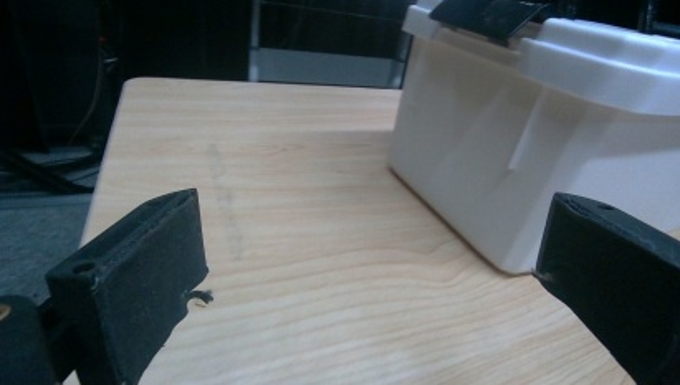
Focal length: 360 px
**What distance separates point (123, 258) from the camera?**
6.2 cm or so.

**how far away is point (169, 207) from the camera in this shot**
Approximately 7.9 cm.

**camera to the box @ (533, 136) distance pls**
Roughly 19.1 cm.

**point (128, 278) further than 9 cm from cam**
no

